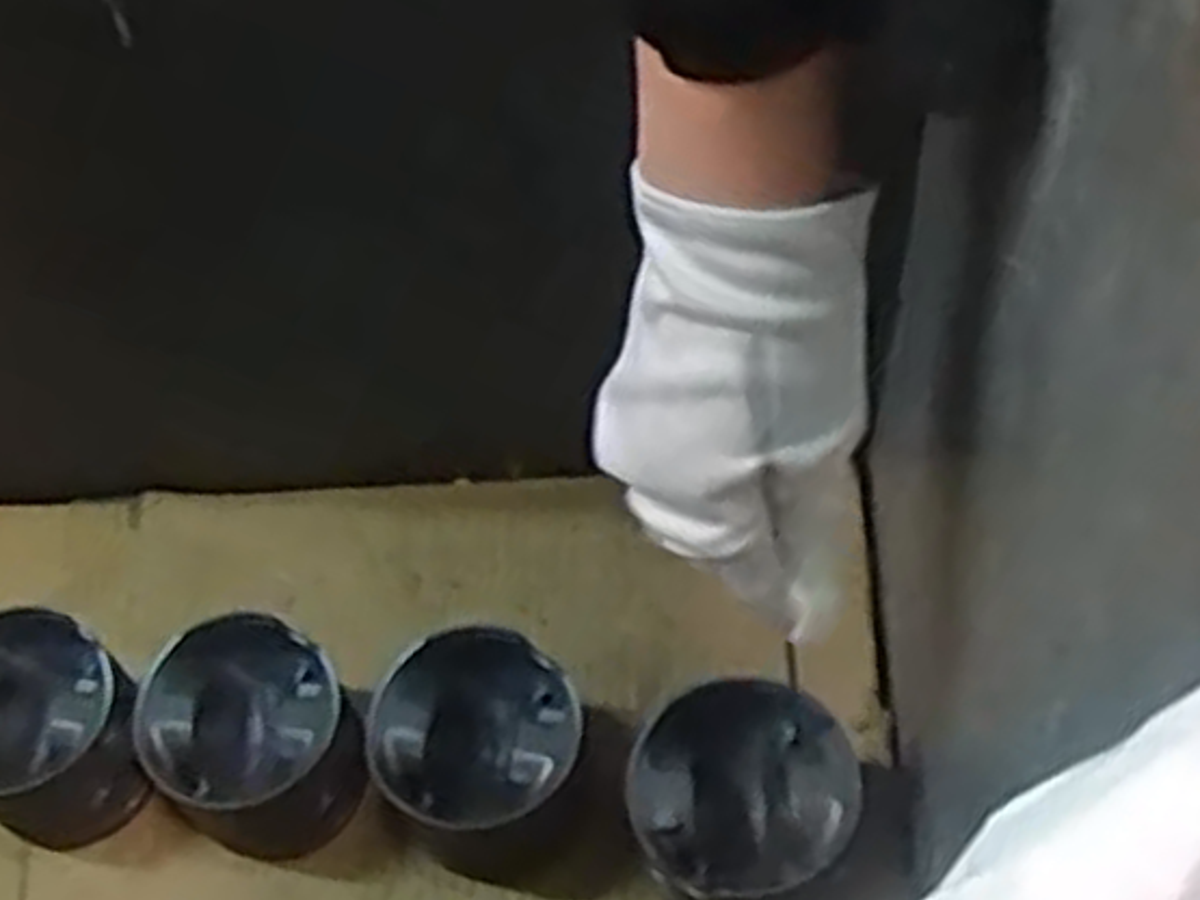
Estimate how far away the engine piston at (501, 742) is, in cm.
65.5
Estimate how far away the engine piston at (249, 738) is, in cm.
67.4
